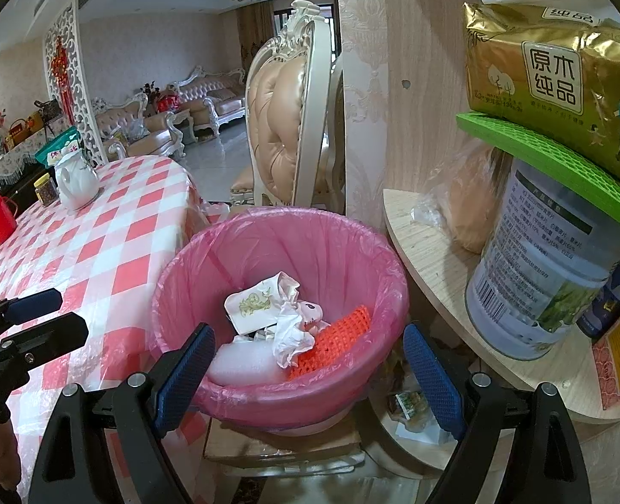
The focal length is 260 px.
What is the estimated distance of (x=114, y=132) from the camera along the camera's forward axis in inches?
83.90

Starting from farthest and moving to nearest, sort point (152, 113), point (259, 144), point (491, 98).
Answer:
point (152, 113)
point (259, 144)
point (491, 98)

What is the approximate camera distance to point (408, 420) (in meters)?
0.372

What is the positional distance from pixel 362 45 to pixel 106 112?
3595 millimetres

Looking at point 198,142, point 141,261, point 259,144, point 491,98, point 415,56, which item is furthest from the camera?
point 198,142

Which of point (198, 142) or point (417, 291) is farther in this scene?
point (198, 142)

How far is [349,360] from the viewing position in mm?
158

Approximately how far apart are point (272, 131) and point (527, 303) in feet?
1.754

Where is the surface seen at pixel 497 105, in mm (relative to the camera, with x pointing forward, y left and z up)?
(96, -99, 78)

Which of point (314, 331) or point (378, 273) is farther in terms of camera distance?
point (314, 331)

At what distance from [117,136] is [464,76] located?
10.464ft

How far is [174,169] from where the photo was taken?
544 mm

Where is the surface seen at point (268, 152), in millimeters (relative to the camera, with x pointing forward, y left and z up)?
(563, 94, 227)

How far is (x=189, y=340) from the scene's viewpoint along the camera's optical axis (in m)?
0.095

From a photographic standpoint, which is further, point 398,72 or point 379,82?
point 379,82

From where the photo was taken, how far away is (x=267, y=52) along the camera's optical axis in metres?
0.596

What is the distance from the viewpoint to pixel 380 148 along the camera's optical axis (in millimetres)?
310

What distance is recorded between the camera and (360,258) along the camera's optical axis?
0.287 meters

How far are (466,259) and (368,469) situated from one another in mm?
779

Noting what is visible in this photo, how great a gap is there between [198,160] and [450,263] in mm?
3292

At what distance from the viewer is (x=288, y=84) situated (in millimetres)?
436

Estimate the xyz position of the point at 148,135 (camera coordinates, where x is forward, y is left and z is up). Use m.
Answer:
(2.412, 1.869, 1.353)

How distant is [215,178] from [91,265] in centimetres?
233.5
